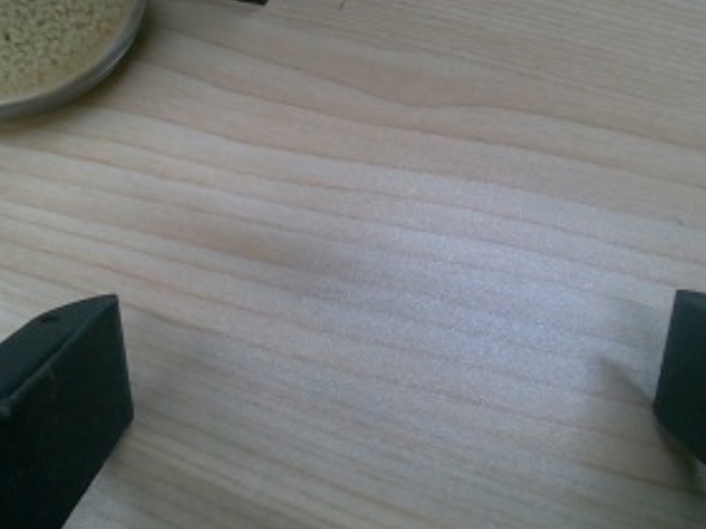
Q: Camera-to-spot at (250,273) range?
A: Approx. 14.2 cm
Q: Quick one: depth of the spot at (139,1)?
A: Approx. 16.8 cm
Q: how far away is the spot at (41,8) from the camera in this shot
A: Approx. 14.4 cm
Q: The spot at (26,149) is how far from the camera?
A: Approx. 15.9 cm
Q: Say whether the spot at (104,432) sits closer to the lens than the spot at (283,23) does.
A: Yep
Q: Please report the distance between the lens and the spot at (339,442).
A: Approx. 12.2 cm
